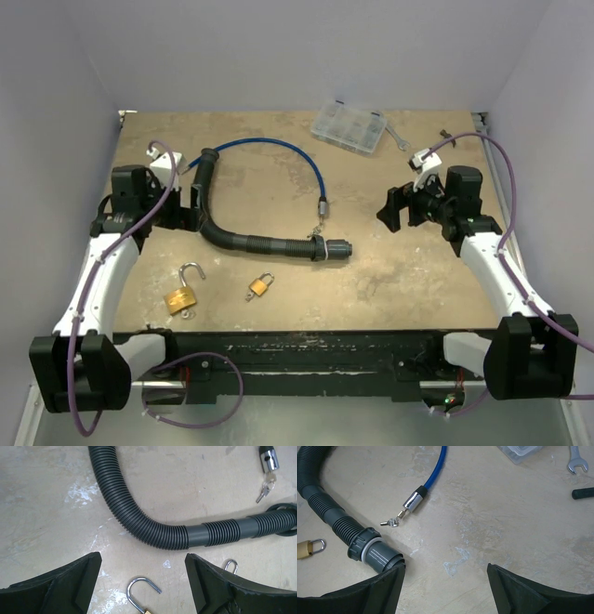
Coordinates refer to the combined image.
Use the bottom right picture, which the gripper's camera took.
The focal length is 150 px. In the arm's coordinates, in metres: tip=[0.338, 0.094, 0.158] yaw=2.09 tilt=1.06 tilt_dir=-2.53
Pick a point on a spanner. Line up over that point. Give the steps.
Spanner: at (576, 461)
Spot straight below the gripper: (458, 575)
Offset right in the picture ≈ 0.247 m
Offset up in the picture ≈ 0.217 m
Picture right, in the arm's axes = (cos(yaw), sin(yaw)) = (cos(2.09), sin(2.09)) = (-0.496, 0.868)
Picture up, in the arm's axes = (-sin(yaw), cos(yaw)) = (-0.868, -0.496)
Move = offset right * picture right + offset up * picture up = 0.247 * (-0.496, 0.868) + 0.217 * (-0.868, -0.496) = (-0.311, 0.107) m
Goal = tip + move = (0.338, 0.094) + (-0.311, 0.107) = (0.027, 0.201) m
Distance to move = sqrt((-0.311)^2 + 0.107^2) = 0.329 m
Already lined up (within 0.02 m)? 0.329 >= 0.02, so no
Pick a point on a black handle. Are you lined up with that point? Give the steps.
Black handle: at (582, 493)
Spot straight below the gripper: (458, 575)
Offset right in the picture ≈ 0.239 m
Offset up in the picture ≈ 0.144 m
Picture right, in the arm's axes = (cos(yaw), sin(yaw)) = (cos(2.09), sin(2.09)) = (-0.496, 0.868)
Picture up, in the arm's axes = (-sin(yaw), cos(yaw)) = (-0.868, -0.496)
Move = offset right * picture right + offset up * picture up = 0.239 * (-0.496, 0.868) + 0.144 * (-0.868, -0.496) = (-0.244, 0.136) m
Goal = tip + move = (0.338, 0.094) + (-0.244, 0.136) = (0.094, 0.230) m
Distance to move = sqrt((-0.244)^2 + 0.136^2) = 0.279 m
Lined up (within 0.02 m)? 0.279 >= 0.02, so no
